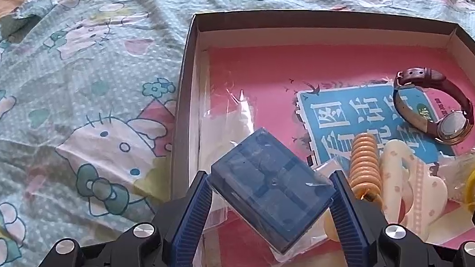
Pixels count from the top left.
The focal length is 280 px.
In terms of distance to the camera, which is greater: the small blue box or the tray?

The tray

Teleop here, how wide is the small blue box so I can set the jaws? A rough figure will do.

4 centimetres

